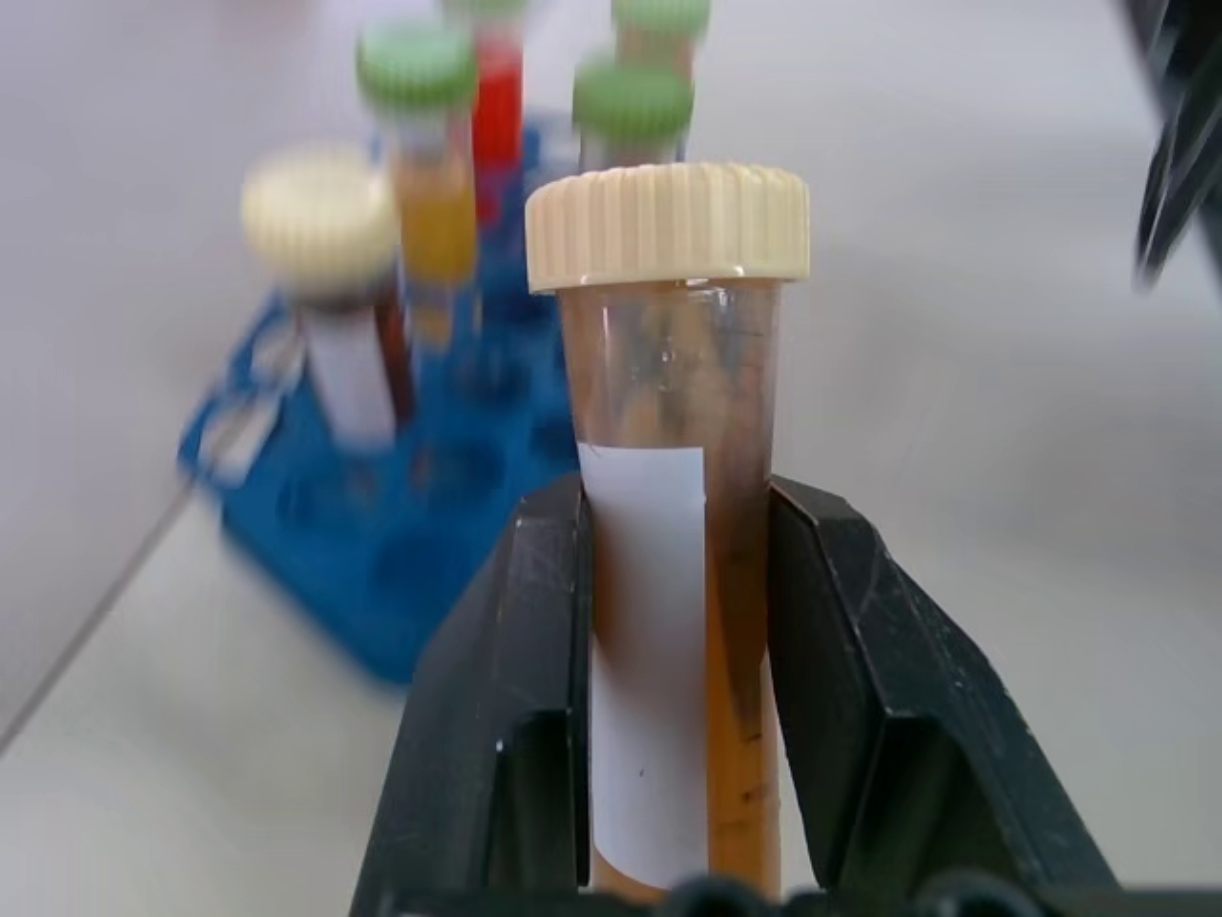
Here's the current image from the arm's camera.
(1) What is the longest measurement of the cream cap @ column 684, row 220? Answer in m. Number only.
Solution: 0.032
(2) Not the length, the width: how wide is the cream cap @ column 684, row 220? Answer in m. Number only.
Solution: 0.012
